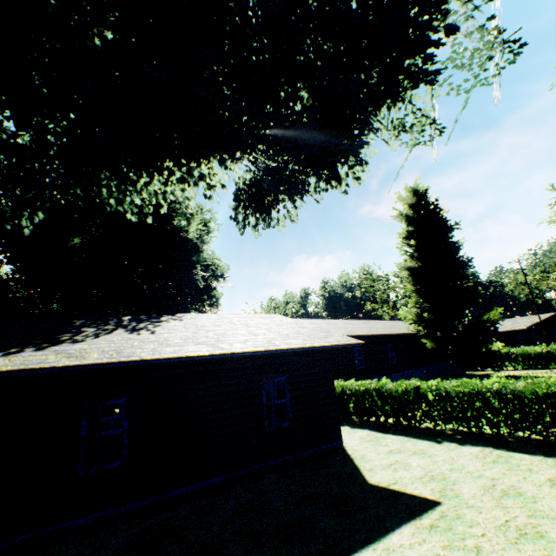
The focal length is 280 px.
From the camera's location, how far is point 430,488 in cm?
658

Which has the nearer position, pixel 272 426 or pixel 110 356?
pixel 110 356

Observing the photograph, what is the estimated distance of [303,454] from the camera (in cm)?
930

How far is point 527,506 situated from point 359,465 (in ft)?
12.9

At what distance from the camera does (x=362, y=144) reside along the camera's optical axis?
4.99 meters

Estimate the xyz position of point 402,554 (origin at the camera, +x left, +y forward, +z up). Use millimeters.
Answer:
(-2049, 4570, -4549)

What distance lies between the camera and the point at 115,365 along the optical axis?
21.6 feet

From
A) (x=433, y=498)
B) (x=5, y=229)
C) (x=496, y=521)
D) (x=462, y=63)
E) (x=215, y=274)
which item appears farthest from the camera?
(x=215, y=274)

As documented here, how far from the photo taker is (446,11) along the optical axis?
30.1 ft

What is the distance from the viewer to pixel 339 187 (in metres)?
10.8

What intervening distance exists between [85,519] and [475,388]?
40.1 feet

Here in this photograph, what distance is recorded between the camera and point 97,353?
7.00m

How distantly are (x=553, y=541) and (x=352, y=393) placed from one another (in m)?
9.51

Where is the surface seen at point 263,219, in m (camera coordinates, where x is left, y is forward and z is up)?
(0.52, 10.16, 2.14)

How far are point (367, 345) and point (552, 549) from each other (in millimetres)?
19360

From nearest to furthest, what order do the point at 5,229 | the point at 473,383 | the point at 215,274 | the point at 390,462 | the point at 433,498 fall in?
the point at 433,498
the point at 390,462
the point at 473,383
the point at 5,229
the point at 215,274

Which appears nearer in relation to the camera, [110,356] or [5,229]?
[110,356]

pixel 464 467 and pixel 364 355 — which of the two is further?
pixel 364 355

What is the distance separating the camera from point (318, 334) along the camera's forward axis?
11141 millimetres

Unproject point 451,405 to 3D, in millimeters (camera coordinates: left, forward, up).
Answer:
(-6497, 10422, -4771)

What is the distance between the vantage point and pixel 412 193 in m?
30.7

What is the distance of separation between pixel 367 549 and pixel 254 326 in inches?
320

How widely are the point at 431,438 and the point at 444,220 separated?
2522 cm
